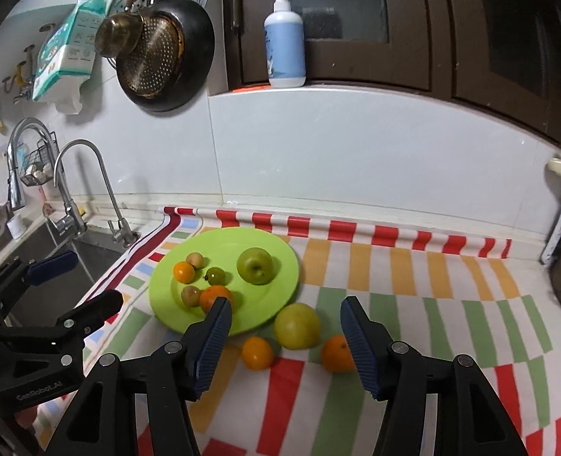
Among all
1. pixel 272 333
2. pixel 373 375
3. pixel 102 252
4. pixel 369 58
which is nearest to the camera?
pixel 373 375

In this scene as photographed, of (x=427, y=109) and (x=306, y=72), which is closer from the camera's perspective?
(x=427, y=109)

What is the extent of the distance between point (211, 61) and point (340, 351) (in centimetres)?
43.3

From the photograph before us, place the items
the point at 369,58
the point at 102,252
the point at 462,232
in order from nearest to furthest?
the point at 369,58 → the point at 462,232 → the point at 102,252

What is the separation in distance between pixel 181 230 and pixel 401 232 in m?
0.42

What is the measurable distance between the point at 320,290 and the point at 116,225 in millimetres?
529

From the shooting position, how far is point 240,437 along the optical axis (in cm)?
15.2

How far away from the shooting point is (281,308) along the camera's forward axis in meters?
0.27

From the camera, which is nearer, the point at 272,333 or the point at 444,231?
the point at 272,333

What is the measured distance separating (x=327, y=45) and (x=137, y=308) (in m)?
0.51

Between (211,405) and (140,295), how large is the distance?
20.3 cm

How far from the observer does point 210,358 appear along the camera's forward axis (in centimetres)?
7.9

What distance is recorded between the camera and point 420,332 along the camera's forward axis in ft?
0.76

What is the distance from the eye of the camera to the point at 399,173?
1.092 ft

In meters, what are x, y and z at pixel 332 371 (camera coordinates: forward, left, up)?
(0.209, -0.054, -0.148)

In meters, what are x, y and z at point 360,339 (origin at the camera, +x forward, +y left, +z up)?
(0.084, -0.032, -0.044)

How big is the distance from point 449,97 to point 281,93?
293 millimetres

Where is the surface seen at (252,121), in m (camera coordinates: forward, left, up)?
(0.352, 0.045, 0.170)

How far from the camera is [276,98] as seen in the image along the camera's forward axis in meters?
0.32

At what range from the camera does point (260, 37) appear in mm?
322

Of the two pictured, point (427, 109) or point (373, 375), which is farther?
point (427, 109)

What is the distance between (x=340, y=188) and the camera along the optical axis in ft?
1.23

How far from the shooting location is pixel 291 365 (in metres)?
0.22
